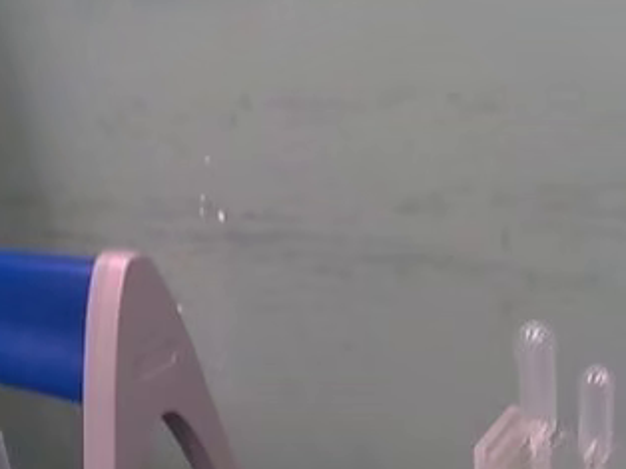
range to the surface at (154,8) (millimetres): 800
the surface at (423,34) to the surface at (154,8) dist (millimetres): 291
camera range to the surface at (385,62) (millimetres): 677
